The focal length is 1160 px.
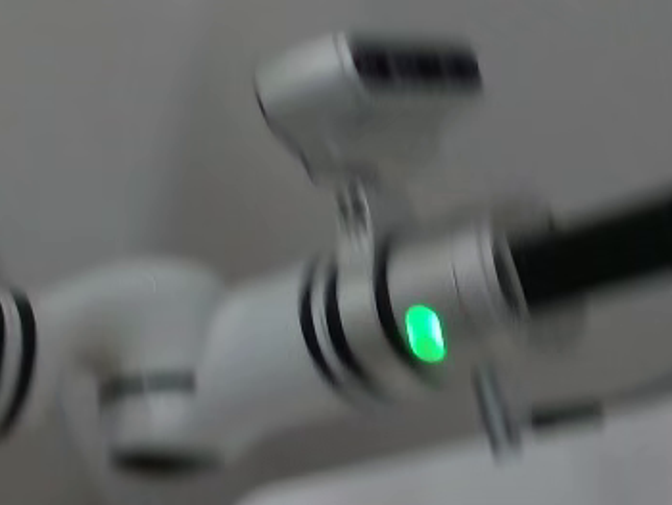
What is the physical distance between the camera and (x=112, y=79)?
48.00 inches

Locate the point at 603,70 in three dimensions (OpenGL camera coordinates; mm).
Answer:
(243, 166, -1055)

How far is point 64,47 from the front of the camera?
4.001 feet

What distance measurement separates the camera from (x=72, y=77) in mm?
1232

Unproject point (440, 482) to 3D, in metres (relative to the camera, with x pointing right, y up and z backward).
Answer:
(0.061, -0.134, -0.675)

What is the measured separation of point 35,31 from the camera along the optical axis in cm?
122.0

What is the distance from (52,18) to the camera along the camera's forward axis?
1208mm

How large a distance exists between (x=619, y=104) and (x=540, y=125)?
0.07m

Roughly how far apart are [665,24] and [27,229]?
2.410 feet

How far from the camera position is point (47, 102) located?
4.121 ft

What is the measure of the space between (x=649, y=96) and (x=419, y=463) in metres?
0.50

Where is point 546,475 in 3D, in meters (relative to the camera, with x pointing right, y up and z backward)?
(0.119, -0.126, -0.653)

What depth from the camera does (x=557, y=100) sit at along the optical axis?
107.9 centimetres

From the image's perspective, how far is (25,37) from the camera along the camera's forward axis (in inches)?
48.27

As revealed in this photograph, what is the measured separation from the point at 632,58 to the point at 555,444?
482 millimetres

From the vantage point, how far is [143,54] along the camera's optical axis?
3.920ft
